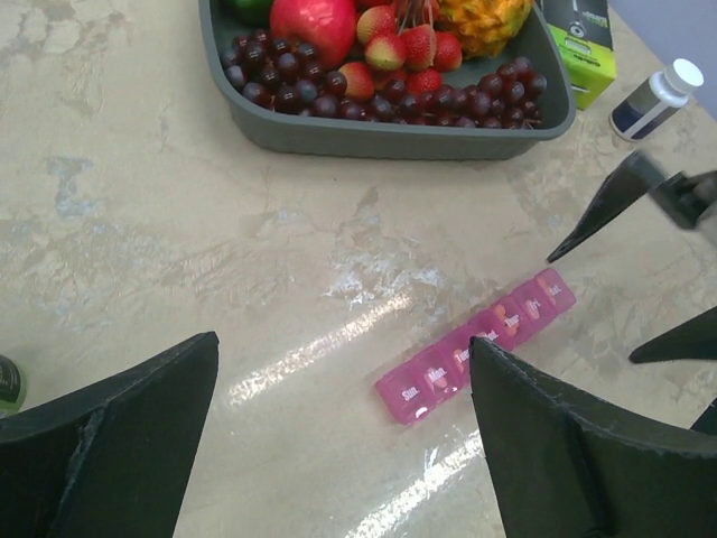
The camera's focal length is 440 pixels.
depth separation pixel <272, 141> to pixel <542, 65>	10 centimeters.
nearer to lens (pixel <264, 157> / pixel <226, 278>)	Pixel <226, 278>.
farther of pixel <680, 166> and pixel <372, 204>	Pixel <680, 166>.
estimated depth of pixel <45, 138>	34 centimeters.
pixel <45, 138> to pixel <264, 157> dist	17 centimeters.
